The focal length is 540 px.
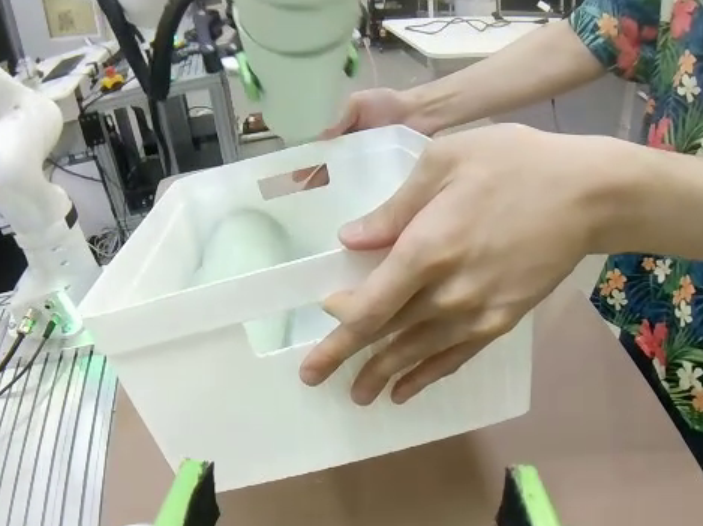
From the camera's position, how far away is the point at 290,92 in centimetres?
41.3

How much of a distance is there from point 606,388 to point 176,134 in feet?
8.446

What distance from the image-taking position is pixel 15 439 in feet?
2.284

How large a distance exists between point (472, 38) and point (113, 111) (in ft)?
5.310

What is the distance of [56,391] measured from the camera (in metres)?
0.777

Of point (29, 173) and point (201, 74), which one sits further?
point (201, 74)

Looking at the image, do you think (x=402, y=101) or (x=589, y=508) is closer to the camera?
(x=589, y=508)

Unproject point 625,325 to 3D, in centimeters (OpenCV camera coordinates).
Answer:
(36.9, 7.8, 65.7)

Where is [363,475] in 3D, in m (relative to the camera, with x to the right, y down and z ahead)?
(0.013, 0.204, 0.490)

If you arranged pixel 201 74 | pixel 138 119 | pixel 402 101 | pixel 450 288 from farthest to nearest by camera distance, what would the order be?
pixel 138 119
pixel 201 74
pixel 402 101
pixel 450 288

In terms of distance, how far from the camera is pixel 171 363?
0.306 m

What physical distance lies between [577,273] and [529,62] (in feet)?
5.757

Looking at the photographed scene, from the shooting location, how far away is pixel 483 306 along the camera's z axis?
9.87 inches

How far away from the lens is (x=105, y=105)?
2.080 m

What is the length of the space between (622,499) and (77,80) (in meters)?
2.555

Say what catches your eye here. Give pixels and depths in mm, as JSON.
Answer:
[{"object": "basket", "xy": [218, 381], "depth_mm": 316}]

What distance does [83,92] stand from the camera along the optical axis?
2.189 metres

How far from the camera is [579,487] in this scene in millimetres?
455
